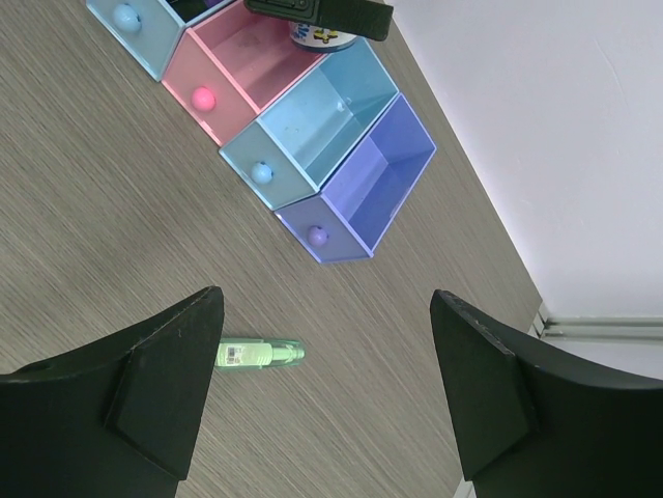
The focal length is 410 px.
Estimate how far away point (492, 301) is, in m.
0.59
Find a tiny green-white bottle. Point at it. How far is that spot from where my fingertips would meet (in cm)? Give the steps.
Where the fingertips would meet: pixel (325, 297), depth ≈ 14.9 cm
Tiny green-white bottle: pixel (259, 354), depth ≈ 34.6 cm
Ahead = object depth − fingertip depth = 34.6 − 14.9 = 19.7 cm
Right of the fingertips ≈ -6.0 cm
Down from the fingertips ≈ 7.2 cm
Distance = √(ahead² + right² + down²) = √(19.7² + (-6.0)² + 7.2²) = 21.8 cm
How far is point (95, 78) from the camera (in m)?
0.31
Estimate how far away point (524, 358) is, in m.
0.08
